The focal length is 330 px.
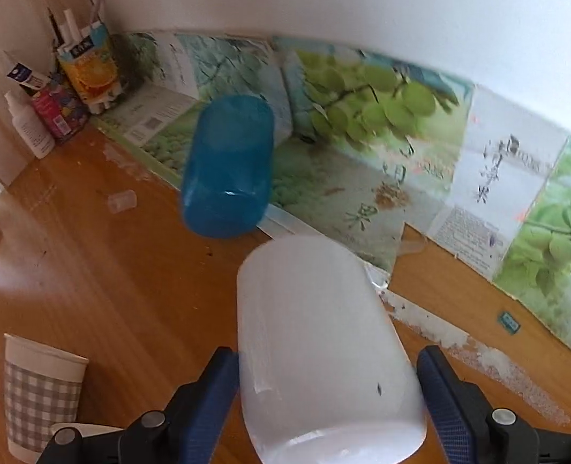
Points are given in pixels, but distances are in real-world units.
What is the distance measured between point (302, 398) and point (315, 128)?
24.0 cm

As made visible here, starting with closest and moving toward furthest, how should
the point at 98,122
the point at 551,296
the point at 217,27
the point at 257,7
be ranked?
the point at 551,296
the point at 257,7
the point at 217,27
the point at 98,122

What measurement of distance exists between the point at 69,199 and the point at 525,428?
0.44 m

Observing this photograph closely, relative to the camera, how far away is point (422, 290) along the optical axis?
0.642 feet

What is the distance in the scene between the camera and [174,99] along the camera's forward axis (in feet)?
1.31

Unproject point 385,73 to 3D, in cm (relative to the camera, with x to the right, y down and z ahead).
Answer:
(6.0, -10.2, 18.6)

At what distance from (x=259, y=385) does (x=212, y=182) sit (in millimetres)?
143

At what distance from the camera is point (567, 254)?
0.531ft

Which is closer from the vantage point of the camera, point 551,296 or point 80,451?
point 80,451

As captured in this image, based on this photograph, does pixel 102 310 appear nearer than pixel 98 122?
Yes

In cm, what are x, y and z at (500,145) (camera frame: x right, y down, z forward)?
(12.3, -5.4, 15.9)

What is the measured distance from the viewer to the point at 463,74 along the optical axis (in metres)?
0.15

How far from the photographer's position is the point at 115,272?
25.5cm

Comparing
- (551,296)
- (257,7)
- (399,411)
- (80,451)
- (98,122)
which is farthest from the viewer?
(98,122)

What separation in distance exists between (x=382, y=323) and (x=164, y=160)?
29.0 cm

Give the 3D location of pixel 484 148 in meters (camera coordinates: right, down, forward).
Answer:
(0.118, -0.054, 0.170)

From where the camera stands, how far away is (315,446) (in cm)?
7.7

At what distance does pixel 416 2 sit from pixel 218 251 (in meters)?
0.21

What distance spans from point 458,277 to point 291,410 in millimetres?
161

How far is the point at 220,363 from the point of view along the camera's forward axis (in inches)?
3.94

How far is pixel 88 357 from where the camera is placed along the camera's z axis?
8.46 inches

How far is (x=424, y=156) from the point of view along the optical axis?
0.699ft

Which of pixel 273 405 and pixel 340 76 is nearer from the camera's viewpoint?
pixel 273 405
